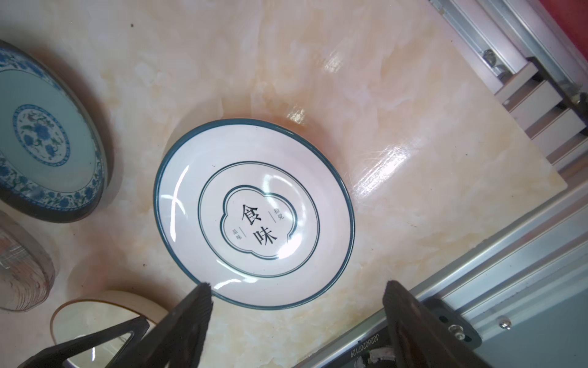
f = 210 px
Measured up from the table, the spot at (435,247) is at 0 centimeters.
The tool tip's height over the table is 10 centimeters.
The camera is 17 centimeters above the table.
